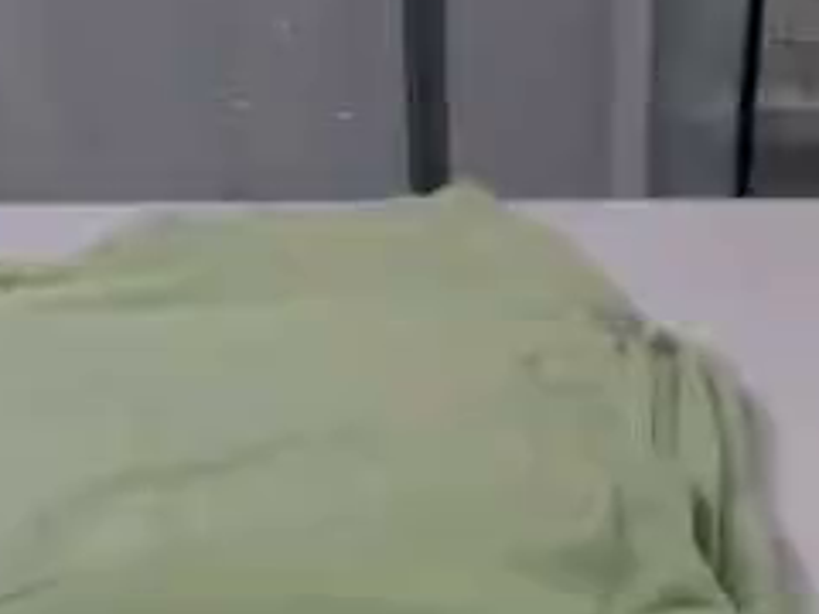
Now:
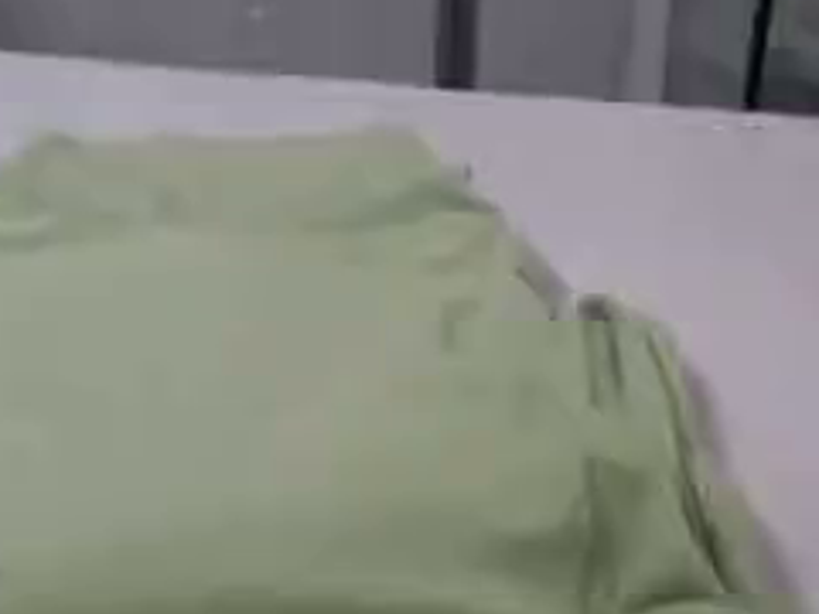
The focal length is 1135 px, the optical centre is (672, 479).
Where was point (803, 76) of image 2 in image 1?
[795, 134]
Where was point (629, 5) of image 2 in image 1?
[609, 74]
